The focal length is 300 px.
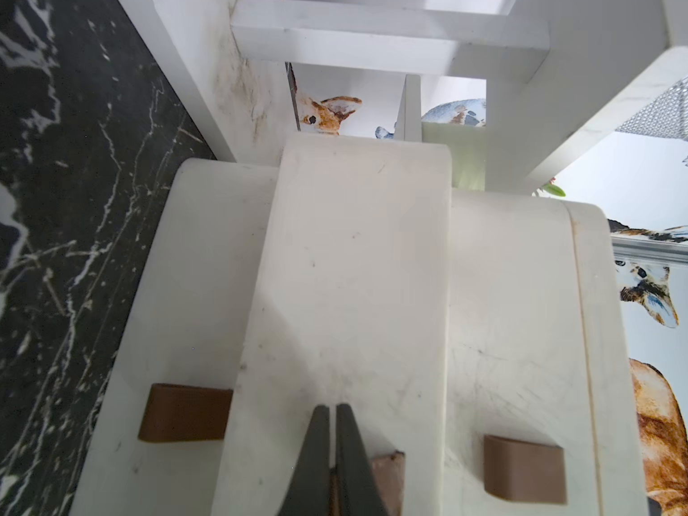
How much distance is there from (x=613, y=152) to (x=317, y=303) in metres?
0.649

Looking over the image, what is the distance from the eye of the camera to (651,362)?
27.43 inches

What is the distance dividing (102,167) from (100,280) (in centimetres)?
4.7

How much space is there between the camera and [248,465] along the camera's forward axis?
0.332 feet

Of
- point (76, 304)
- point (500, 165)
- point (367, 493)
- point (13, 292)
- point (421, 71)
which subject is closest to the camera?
point (367, 493)

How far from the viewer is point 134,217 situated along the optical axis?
0.149m

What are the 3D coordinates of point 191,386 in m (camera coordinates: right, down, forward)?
(-0.075, 0.059, 0.146)

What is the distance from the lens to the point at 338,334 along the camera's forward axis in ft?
0.360

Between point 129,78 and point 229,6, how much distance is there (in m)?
0.094

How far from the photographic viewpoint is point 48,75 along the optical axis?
0.099 metres

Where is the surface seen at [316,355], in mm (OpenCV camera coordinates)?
(-10, 33, 108)

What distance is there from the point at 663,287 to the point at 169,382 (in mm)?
1052

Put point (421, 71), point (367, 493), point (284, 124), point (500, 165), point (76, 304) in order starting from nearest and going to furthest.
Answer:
point (367, 493) → point (76, 304) → point (421, 71) → point (500, 165) → point (284, 124)

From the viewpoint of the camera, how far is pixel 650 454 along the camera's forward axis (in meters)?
0.636

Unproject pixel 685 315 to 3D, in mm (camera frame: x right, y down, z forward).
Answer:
(796, 125, 733)

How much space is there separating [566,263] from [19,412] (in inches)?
9.62

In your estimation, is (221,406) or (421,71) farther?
(421,71)

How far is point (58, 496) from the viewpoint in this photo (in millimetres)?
126

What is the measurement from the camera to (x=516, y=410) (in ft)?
0.468

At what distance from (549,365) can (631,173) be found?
24.69 inches

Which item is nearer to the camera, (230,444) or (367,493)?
(367,493)

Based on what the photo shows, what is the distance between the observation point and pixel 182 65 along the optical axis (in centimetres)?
15.1

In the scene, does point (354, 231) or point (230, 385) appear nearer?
point (354, 231)
